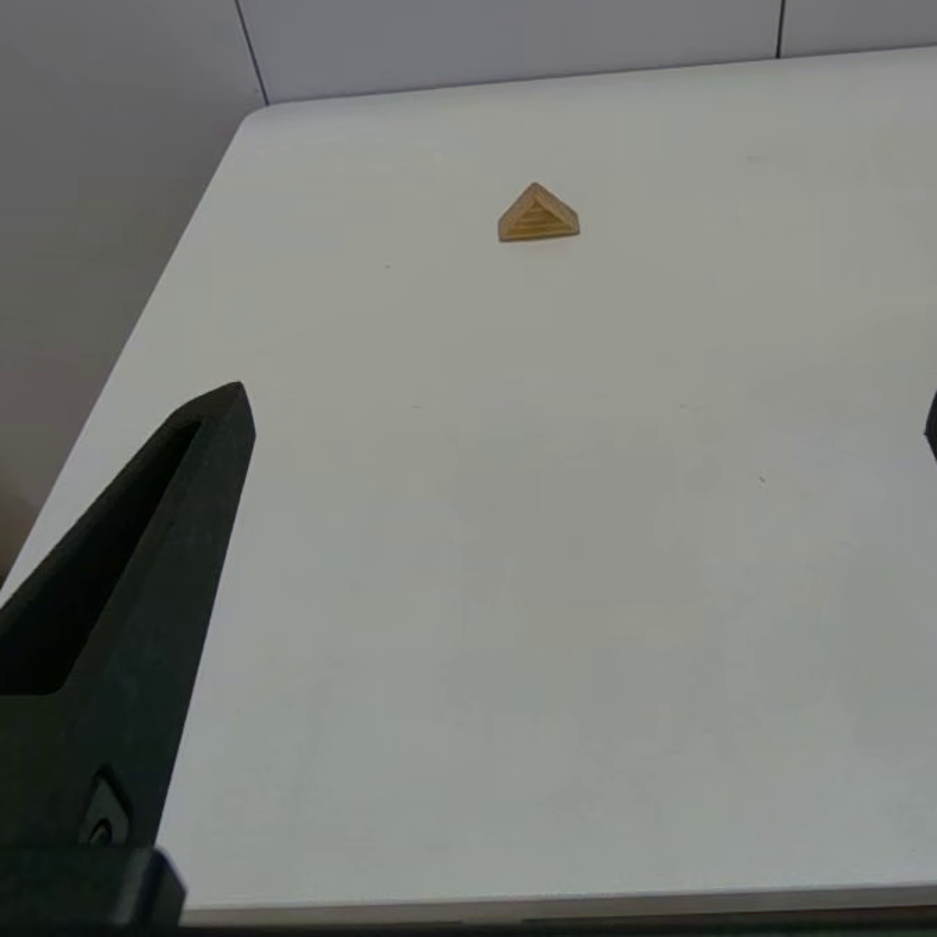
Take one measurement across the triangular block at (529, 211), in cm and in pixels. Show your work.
True size ≈ 3.9 cm
Endpoints: (503, 214), (570, 207)
Size in pixels = √((570 − 503)² + (214 − 207)²) = 67 px
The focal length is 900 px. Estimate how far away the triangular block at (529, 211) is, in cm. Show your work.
Distance = focal length × true size ÷ size in pixels = 900 × 3.9 ÷ 67 = 52.4 cm
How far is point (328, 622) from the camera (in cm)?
34.9
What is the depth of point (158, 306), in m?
0.52
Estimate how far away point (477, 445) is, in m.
0.41
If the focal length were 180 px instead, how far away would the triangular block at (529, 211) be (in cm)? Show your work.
Distance = focal length × true size ÷ size in pixels = 180 × 3.9 ÷ 67 = 10.5 cm
